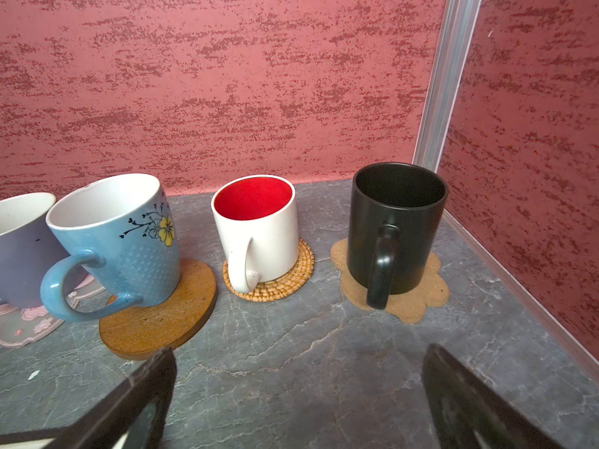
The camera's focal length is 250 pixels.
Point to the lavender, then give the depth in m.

<2, 249>, 0.221 m

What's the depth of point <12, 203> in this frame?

0.273 m

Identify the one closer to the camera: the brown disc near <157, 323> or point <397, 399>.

point <397, 399>

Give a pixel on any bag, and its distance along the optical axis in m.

I can't spot any bag.

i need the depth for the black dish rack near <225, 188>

I don't see the black dish rack anywhere in the frame.

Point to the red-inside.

<258, 229>

